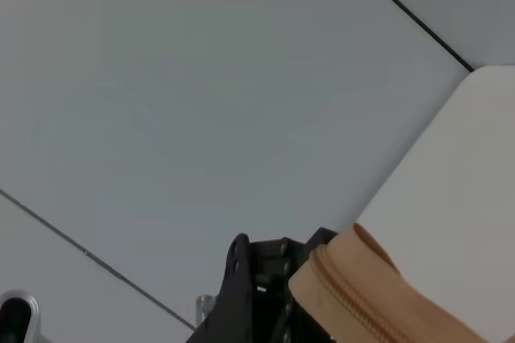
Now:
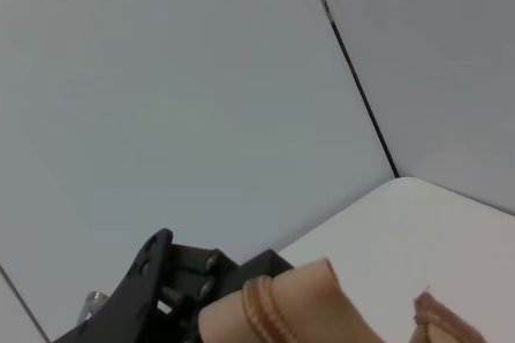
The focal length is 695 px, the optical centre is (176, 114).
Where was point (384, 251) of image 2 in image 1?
[479, 148]
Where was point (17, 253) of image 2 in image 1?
[150, 272]
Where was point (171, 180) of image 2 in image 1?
[257, 158]
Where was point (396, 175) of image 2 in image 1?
[470, 69]
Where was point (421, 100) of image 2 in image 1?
out of view
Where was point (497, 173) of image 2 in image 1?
out of view
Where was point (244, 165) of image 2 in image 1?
[319, 119]
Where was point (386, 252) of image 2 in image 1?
[481, 148]
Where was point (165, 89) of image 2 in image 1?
[218, 81]
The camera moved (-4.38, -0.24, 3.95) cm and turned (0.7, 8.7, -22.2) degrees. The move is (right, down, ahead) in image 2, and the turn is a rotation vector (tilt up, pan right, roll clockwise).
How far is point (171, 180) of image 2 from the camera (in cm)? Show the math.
Same point in image 1: (257, 158)
Lens distortion: small
Corrected for the turn = (257, 158) rotated by (-0.7, -8.7, 22.2) degrees = (130, 173)
Shift in x = 130 - 171 = -41 px
Pixels from centre = 130 - 176 = -46 px
Depth = (focal length × move right - pixels from centre × move ahead) / shift = (695 × (-4.38) - (-46) × 3.95) / (-41) = (-3044.1 - (-181.7)) / (-41) = -2862.4 / (-41) = 69.8 cm
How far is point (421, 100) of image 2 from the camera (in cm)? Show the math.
Same point in image 1: out of view, so can't triangulate
Depth ≈ 64.6 cm
